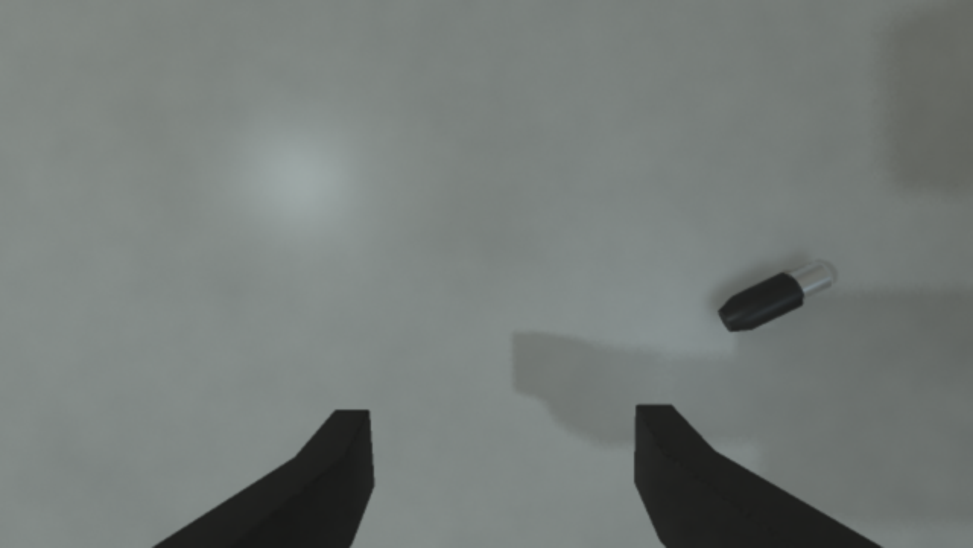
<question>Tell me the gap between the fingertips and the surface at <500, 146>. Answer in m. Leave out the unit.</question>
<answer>0.119</answer>
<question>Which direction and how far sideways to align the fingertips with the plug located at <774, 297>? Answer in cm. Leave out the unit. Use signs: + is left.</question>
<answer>-10.1</answer>
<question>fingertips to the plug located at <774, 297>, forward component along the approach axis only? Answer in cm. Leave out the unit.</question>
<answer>8.0</answer>
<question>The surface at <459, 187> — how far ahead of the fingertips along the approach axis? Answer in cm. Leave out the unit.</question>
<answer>9.4</answer>
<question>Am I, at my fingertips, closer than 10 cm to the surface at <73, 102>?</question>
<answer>No.</answer>
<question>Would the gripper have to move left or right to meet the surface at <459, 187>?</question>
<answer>left</answer>
